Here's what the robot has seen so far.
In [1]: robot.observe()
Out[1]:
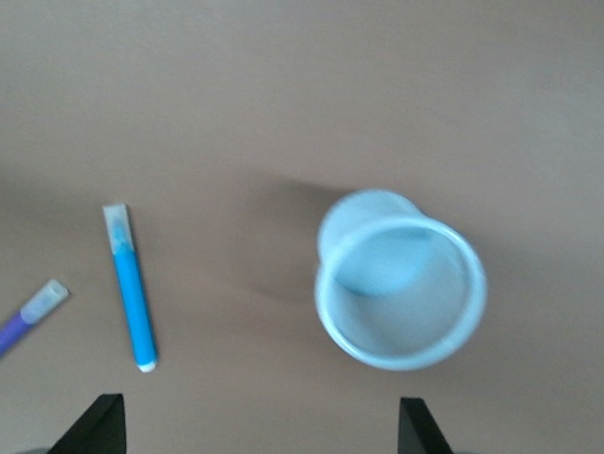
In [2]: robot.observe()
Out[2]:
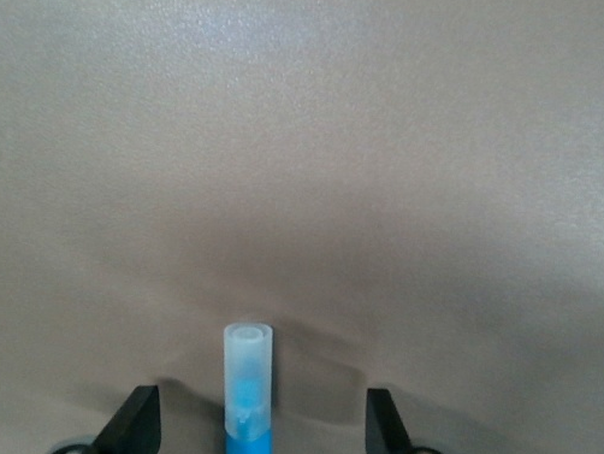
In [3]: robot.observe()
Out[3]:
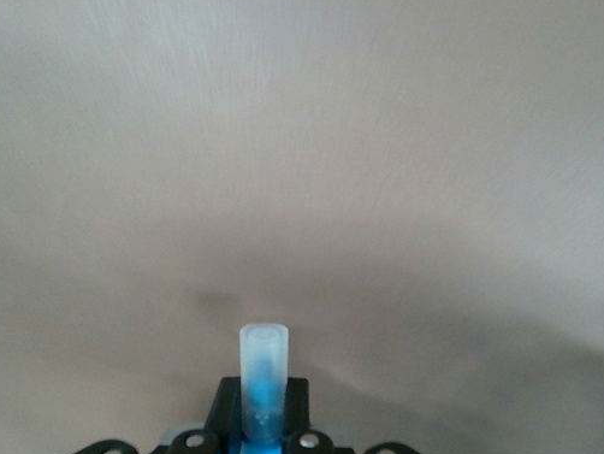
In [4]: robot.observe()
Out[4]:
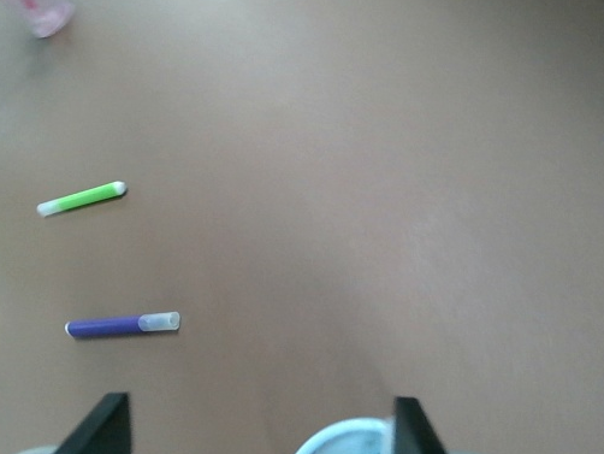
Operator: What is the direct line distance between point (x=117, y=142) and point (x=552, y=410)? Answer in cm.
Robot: 52.9 cm
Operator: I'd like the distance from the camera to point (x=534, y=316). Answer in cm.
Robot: 29.0 cm
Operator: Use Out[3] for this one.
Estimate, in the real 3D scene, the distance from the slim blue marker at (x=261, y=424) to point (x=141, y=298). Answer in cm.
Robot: 7.1 cm
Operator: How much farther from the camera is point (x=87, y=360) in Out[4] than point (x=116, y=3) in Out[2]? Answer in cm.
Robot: 29.6 cm
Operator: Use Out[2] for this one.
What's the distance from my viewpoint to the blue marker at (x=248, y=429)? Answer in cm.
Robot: 15.0 cm
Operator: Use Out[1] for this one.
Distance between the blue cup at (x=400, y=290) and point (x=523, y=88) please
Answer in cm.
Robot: 16.5 cm
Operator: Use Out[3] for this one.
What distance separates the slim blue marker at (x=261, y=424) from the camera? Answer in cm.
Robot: 14.3 cm
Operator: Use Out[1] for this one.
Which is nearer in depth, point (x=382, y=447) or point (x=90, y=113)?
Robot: Point (x=90, y=113)
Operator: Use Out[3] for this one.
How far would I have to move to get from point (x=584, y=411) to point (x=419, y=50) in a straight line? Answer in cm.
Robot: 15.5 cm
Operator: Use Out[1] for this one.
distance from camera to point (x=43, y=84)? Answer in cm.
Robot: 31.7 cm
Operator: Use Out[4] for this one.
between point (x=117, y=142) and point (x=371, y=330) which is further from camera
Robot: Point (x=117, y=142)
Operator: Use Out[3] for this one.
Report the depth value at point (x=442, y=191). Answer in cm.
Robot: 17.4 cm
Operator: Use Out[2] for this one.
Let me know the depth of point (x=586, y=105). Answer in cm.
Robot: 14.0 cm
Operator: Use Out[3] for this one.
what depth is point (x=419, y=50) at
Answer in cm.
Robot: 16.8 cm
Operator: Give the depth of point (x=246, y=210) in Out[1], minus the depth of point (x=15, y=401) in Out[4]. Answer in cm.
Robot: -10.5 cm
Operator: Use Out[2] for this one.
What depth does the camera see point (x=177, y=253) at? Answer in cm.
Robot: 14.9 cm
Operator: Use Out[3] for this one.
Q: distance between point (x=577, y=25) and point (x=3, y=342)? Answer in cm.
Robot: 24.8 cm
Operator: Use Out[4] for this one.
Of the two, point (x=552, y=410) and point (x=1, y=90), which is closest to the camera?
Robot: Point (x=552, y=410)
